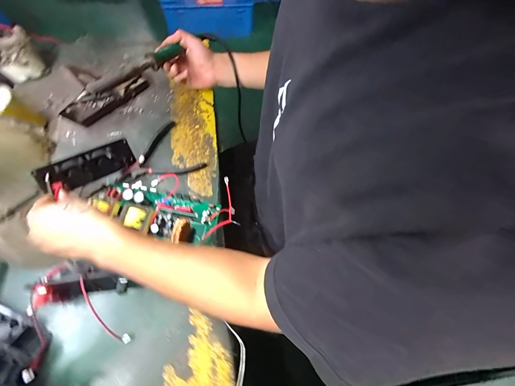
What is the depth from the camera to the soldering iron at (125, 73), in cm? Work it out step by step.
Opposite edges: (77, 100), (182, 46)
Physical size across the line of sight ~ 21.0 cm
Apparent size = sqrt((182 - 77)**2 + (100 - 46)**2) = 118 px
Focal length ~ 240 px
Depth = focal length * physical size / apparent size = 240 * 21.0 / 118 = 42.7 cm
